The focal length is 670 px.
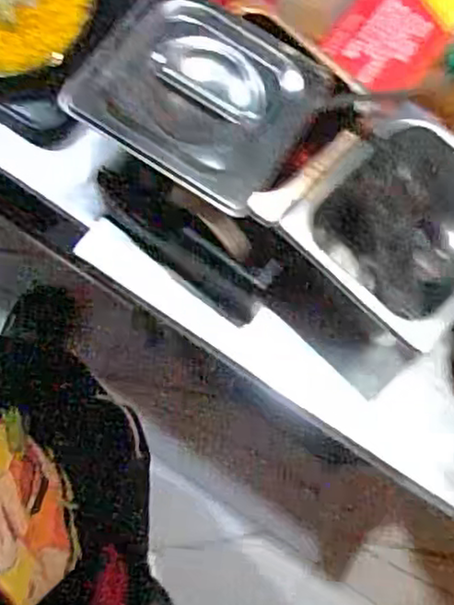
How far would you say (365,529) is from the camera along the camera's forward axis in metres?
1.43

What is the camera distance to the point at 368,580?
4.580 ft

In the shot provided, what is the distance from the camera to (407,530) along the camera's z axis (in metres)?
1.41

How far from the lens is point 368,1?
0.65 m

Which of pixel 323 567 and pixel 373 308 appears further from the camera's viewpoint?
pixel 323 567

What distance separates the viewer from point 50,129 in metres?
0.74

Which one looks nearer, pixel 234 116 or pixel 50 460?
pixel 50 460

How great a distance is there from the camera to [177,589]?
4.720 feet

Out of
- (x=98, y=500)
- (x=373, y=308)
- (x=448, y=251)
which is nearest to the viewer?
(x=373, y=308)

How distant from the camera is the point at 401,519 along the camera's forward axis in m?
1.41

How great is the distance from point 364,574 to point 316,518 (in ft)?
0.48

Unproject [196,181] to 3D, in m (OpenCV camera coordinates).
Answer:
(-0.025, -0.101, 0.564)

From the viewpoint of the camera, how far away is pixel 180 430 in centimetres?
146.3

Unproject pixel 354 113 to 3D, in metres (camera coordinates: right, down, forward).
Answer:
(0.109, -0.162, 0.574)

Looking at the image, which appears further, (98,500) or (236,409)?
(236,409)

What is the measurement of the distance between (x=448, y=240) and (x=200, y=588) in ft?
3.46

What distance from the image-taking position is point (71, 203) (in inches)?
29.48

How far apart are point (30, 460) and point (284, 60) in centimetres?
39.8

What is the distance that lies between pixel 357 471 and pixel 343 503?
0.264 ft

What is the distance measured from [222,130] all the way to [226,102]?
24 mm

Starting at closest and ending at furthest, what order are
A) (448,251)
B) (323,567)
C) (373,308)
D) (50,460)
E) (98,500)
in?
(50,460), (373,308), (98,500), (448,251), (323,567)

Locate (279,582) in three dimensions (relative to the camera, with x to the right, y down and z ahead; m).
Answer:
(0.112, 0.591, 1.425)

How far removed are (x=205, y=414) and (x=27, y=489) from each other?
1.06 metres
